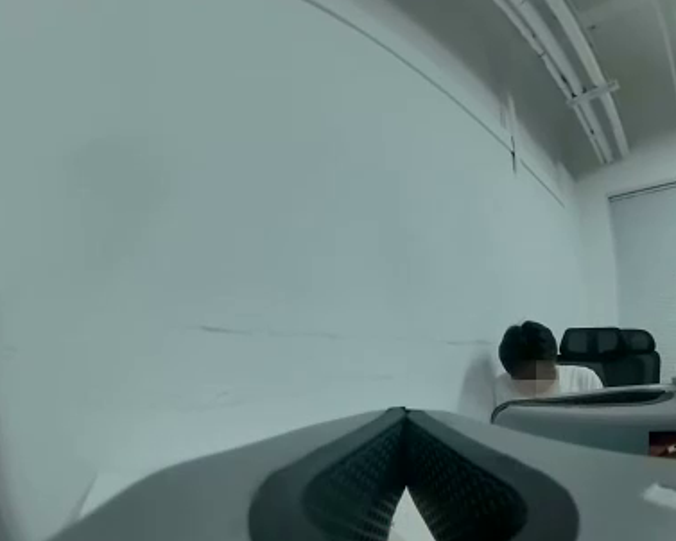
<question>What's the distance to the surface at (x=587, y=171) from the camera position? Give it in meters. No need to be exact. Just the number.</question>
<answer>1.8</answer>
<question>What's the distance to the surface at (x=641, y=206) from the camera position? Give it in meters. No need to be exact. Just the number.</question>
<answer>1.4</answer>
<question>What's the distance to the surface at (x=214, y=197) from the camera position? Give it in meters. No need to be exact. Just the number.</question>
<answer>0.6</answer>
